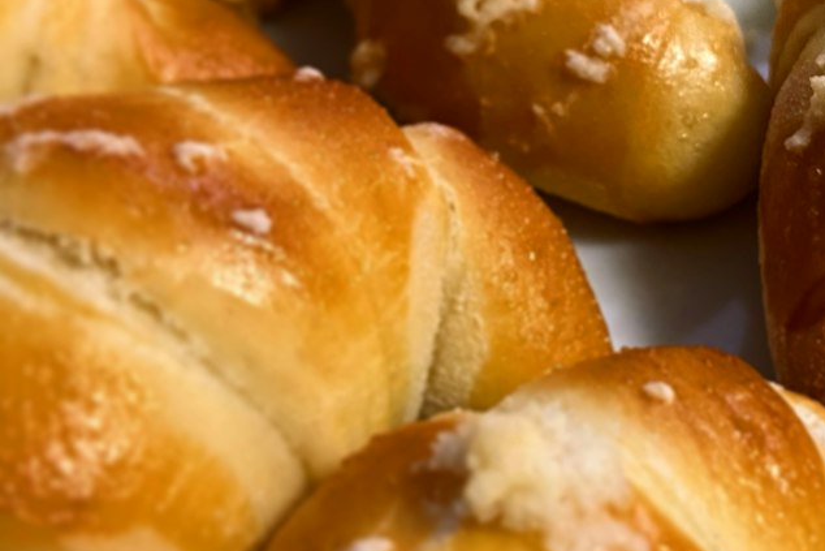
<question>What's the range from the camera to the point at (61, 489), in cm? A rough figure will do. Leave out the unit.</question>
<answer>21</answer>
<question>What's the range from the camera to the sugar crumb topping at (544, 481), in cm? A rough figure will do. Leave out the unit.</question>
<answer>21</answer>
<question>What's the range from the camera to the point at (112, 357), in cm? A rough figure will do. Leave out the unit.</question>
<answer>22</answer>
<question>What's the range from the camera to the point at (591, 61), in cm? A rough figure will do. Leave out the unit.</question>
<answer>29</answer>
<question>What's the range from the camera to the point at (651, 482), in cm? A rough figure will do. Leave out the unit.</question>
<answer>22</answer>
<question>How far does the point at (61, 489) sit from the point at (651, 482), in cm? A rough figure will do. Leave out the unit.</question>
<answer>6</answer>
